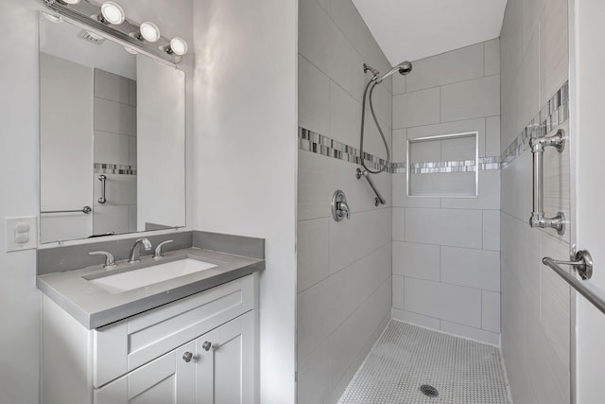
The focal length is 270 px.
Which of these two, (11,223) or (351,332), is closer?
(11,223)

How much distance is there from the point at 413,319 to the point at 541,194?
6.88 ft

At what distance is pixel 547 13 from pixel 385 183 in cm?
162

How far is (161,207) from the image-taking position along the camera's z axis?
158 centimetres

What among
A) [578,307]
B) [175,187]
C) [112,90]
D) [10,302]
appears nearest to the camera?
[578,307]

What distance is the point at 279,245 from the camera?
1327mm

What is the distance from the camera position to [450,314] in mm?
2420

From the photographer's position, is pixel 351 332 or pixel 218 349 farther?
pixel 351 332

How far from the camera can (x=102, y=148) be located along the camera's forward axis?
1354 millimetres

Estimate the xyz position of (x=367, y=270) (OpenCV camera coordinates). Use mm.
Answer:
(511, 538, 2100)

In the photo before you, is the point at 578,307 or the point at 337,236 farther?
the point at 337,236

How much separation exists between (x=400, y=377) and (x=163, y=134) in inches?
88.0

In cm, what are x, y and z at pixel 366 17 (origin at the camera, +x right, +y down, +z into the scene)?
(47, -137, 197)

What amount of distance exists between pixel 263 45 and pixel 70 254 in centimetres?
133

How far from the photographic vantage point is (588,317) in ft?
2.08

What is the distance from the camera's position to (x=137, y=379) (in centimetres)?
89

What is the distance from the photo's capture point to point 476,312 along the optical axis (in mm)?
2299

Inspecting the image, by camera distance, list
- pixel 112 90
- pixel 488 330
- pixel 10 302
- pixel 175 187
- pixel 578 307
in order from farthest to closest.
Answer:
pixel 488 330 > pixel 175 187 > pixel 112 90 > pixel 10 302 > pixel 578 307

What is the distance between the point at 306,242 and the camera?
136 cm

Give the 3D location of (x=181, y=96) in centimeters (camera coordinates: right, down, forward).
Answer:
(-75, -65, 165)

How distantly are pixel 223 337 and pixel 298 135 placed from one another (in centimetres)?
98

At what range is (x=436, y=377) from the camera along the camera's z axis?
6.02ft

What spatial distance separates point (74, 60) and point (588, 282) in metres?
2.02
